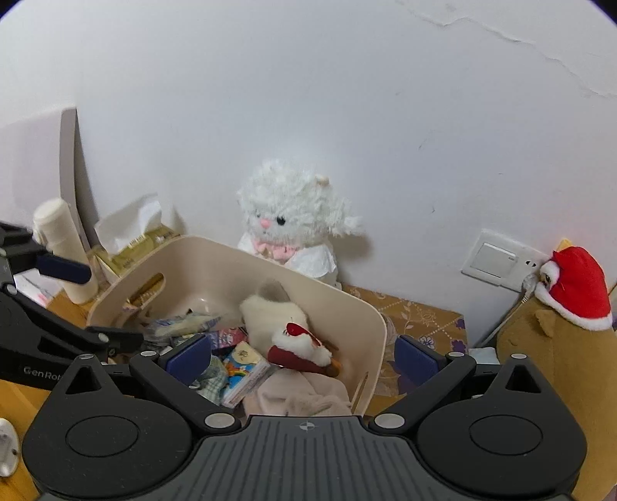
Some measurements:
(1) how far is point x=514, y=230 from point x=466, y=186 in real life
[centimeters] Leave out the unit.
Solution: 11.8
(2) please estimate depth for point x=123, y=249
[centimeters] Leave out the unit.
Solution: 40.6
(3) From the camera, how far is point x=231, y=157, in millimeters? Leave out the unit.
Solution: 416
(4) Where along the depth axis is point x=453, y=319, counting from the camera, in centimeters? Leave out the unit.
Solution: 48.0
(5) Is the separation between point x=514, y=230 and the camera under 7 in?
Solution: No.
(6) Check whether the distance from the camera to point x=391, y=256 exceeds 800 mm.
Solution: No.
